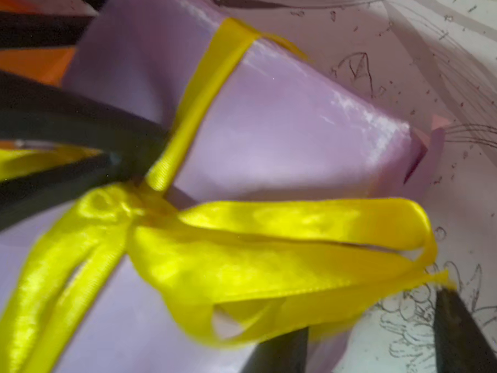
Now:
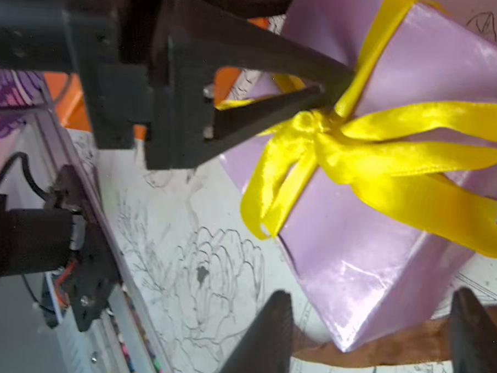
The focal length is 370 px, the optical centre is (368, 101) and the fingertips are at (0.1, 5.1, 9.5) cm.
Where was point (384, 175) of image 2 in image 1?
[244, 295]
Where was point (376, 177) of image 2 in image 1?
[231, 297]
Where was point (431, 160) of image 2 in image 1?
[314, 274]
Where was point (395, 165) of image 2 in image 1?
[261, 279]
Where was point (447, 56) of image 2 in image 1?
[297, 109]
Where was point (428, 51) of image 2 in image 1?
[274, 102]
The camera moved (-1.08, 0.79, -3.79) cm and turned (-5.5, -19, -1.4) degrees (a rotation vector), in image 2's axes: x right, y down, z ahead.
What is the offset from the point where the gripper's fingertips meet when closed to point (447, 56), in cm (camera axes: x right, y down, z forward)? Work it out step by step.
In image 1: (297, 109)
Lens distortion: small, but non-square pixels can throw off triangulation
Depth ~ 15.1 cm
Right of the camera = (x - centre x) * depth / focal length = (447 - 368) * 15.1 / 370 = 3.2 cm
Down from the camera = (y - centre y) * depth / focal length = (56 - 101) * 15.1 / 370 = -1.8 cm
Offset = (right, down, depth) - fingertips = (3.2, -1.8, 15.1) - (0.1, 5.1, 9.5) = (3.1, -6.9, 5.6) cm
Between the fingers? no
